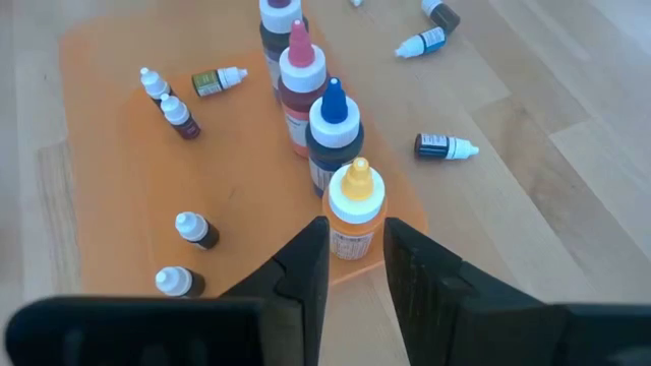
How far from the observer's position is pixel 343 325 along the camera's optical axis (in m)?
0.222

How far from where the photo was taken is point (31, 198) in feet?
0.882

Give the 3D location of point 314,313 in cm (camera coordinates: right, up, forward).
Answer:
(-0.2, -2.7, 6.9)

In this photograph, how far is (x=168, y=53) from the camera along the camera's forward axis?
1.076 ft

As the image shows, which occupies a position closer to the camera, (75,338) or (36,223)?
(75,338)

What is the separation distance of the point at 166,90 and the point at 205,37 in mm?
103

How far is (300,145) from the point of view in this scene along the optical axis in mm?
257

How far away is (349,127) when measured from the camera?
176mm

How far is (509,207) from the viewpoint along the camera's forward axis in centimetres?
25.2

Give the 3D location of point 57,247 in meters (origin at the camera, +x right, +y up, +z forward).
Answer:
(-0.206, -0.050, 0.251)

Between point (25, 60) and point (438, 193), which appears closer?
point (438, 193)

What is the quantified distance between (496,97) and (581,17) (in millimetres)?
142

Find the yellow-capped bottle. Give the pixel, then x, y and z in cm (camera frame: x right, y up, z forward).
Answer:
(355,208), at (1.4, -1.2, 15.6)

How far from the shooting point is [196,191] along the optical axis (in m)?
0.266

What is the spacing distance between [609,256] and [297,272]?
27.0 cm

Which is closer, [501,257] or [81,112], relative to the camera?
[501,257]

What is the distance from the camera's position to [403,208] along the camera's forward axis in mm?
254

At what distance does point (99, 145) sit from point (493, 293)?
0.326m
